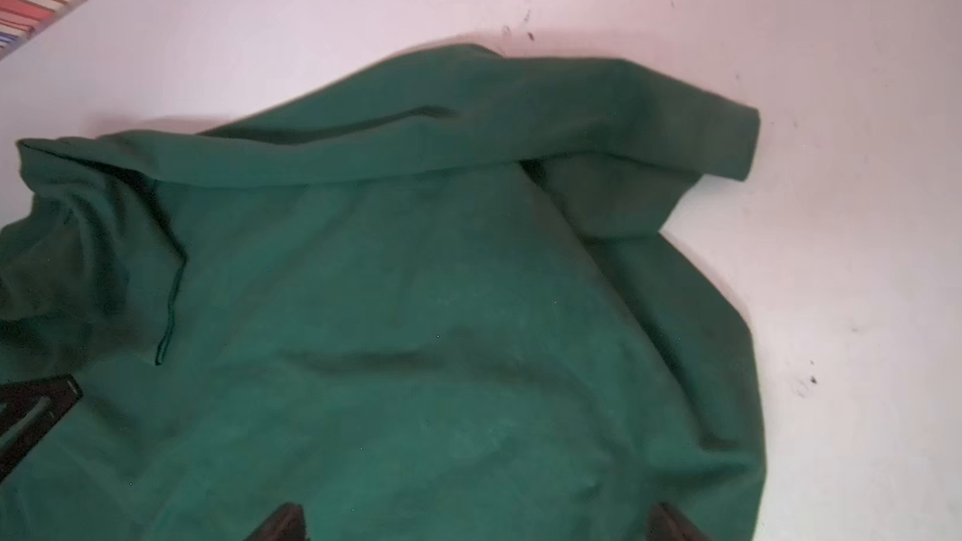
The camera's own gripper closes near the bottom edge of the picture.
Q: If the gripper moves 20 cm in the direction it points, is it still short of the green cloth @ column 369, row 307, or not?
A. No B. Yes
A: A
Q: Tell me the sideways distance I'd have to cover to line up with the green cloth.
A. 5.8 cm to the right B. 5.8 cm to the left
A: B
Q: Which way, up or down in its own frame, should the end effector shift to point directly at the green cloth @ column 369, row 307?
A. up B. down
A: B
